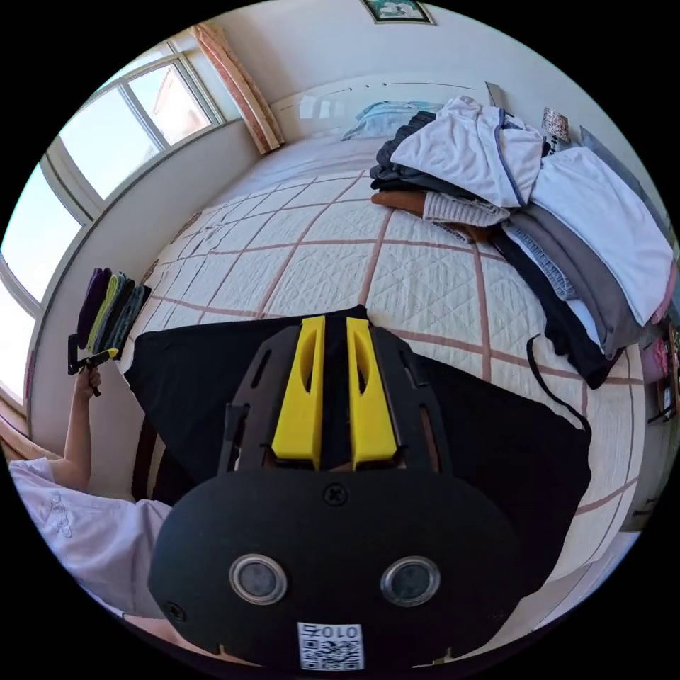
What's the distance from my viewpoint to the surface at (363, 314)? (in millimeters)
339 mm
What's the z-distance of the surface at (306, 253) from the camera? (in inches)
18.5 in
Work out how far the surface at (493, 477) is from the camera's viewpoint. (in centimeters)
18.3 cm
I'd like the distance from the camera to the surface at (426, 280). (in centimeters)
35.7 cm
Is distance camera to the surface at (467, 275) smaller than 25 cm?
no
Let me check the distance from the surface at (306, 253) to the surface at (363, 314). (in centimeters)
26.0 cm
